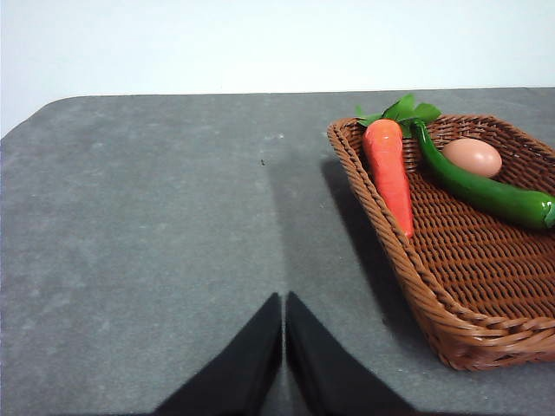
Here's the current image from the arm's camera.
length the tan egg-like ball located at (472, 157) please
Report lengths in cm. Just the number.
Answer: 5
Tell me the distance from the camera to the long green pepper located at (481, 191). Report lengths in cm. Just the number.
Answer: 36
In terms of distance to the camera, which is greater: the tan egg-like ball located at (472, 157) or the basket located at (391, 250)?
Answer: tan egg-like ball
